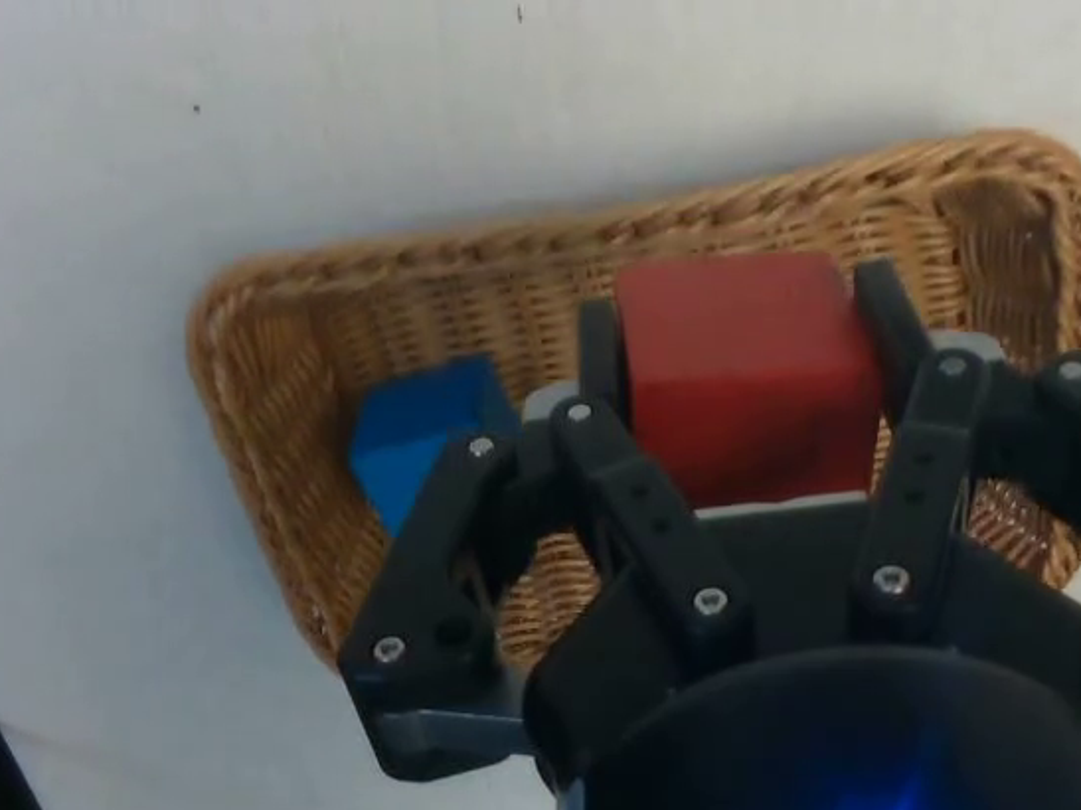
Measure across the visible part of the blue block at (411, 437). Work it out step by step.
True span ≈ 6.7 cm
Edge pixels: (361, 483), (493, 364)
Span in pixels = √((493 - 361)² + (483 - 364)²) = 178 px
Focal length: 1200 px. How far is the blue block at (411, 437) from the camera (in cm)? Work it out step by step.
Distance = focal length × true span / span in pixels = 1200 × 6.7 / 178 = 45.2 cm
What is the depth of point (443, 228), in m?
0.434
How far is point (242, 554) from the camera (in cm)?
52.8
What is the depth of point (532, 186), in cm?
42.5
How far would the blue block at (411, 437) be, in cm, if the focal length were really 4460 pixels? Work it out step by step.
Distance = focal length × true span / span in pixels = 4460 × 6.7 / 178 = 167.9 cm
